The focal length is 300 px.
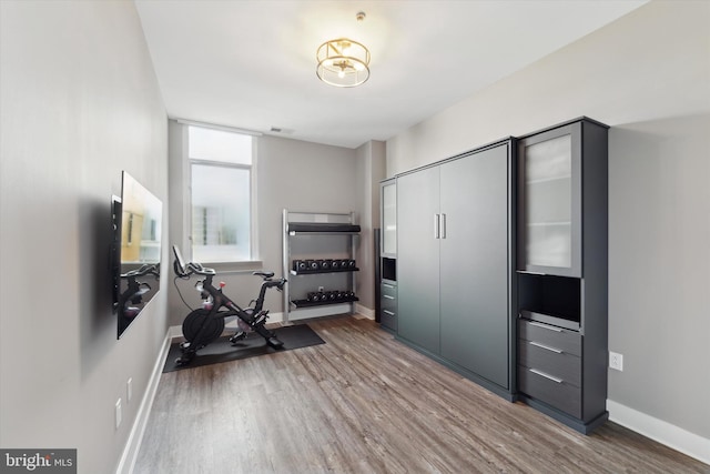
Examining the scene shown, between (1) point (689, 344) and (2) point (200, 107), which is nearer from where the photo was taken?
(1) point (689, 344)

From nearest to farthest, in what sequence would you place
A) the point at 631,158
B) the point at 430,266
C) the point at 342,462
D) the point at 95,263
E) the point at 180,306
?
the point at 95,263
the point at 342,462
the point at 631,158
the point at 430,266
the point at 180,306

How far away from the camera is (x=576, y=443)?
6.40ft

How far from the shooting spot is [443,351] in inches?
122

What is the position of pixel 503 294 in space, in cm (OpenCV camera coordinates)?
(122, 48, 250)

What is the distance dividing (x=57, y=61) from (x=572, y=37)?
3218 mm

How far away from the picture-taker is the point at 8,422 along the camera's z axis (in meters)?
0.72

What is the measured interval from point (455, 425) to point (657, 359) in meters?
1.41

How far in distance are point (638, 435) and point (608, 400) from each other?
24 cm

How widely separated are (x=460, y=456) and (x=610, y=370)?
1.34 m

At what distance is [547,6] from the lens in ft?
6.84

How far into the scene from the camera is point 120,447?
1.62m

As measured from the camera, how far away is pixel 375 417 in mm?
2234

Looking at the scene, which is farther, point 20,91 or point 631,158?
point 631,158

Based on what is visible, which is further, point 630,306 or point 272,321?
point 272,321

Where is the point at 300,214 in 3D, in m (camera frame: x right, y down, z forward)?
(-0.88, -0.36, 4.87)

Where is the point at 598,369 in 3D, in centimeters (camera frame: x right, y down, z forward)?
(174, 95, 217)

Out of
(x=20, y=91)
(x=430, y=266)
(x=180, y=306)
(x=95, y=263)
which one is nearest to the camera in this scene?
(x=20, y=91)

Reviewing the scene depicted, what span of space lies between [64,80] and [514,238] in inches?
108

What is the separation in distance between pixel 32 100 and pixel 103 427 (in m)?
1.39

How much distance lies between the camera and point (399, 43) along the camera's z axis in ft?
8.14

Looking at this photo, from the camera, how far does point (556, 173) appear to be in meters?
2.22

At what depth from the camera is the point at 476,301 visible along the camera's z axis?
8.99 feet
